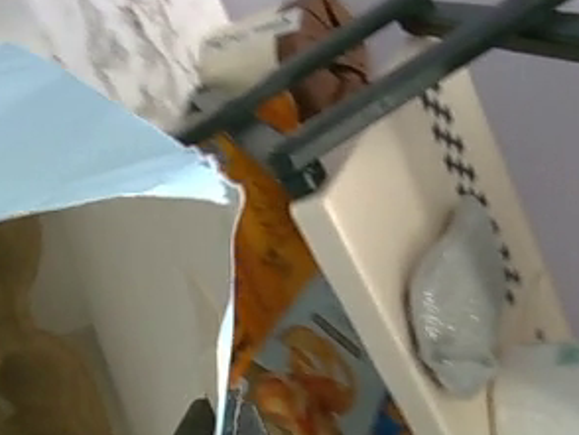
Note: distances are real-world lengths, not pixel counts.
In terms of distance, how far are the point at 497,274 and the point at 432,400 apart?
4.90 inches

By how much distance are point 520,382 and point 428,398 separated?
100 millimetres

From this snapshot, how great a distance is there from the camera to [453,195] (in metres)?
0.55

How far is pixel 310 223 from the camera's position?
15.99 inches

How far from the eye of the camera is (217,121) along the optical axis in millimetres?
530

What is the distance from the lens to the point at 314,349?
2.196 ft

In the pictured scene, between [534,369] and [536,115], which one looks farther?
[536,115]

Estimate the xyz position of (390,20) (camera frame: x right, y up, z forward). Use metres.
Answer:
(0.069, 0.133, 0.551)

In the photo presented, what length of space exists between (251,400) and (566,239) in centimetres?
32.5

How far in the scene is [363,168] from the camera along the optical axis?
0.44 metres

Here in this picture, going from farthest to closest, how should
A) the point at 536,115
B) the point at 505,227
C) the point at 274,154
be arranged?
the point at 536,115, the point at 505,227, the point at 274,154

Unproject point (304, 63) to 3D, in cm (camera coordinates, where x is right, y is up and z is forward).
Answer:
(0.9, 10.2, 54.0)

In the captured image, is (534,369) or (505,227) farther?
(505,227)

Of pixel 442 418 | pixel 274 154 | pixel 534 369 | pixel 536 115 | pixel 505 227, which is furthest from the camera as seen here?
pixel 536 115

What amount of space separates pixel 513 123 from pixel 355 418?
0.29 meters

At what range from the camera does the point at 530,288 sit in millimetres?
636

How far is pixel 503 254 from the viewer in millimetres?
605

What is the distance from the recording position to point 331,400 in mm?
660

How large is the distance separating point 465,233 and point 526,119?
8.61 inches

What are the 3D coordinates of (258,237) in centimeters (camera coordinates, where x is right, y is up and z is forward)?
(-2.6, -1.7, 64.0)

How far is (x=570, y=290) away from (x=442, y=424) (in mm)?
325

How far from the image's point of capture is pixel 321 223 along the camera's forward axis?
404mm
